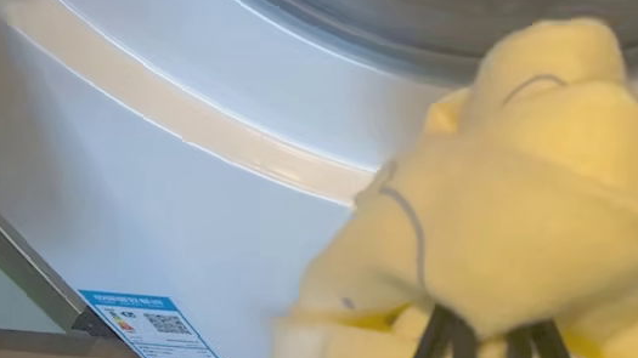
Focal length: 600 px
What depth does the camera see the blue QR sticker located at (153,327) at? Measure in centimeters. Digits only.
47.7
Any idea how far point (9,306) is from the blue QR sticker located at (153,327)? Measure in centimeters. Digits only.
11.1
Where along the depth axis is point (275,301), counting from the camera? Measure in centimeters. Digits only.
40.2
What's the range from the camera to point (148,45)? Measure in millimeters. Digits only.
291
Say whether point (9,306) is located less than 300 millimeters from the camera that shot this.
no
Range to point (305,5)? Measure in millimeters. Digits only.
254
